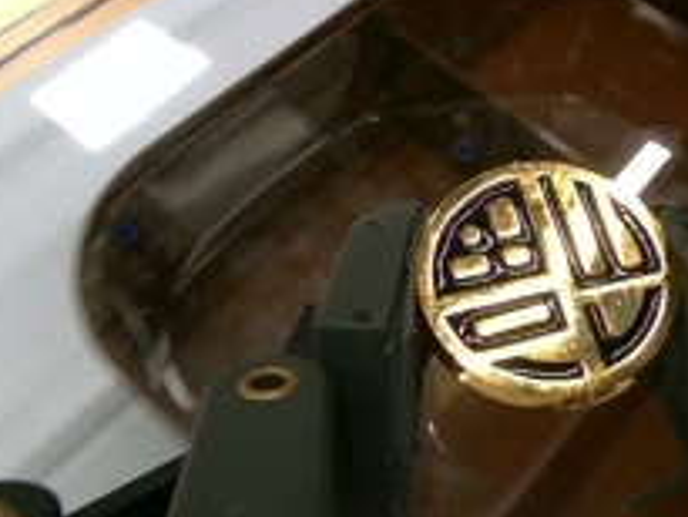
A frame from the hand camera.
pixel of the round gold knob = (542, 280)
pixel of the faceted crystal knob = faceted crystal knob not found
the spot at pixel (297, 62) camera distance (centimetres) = 21.9
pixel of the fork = not in view
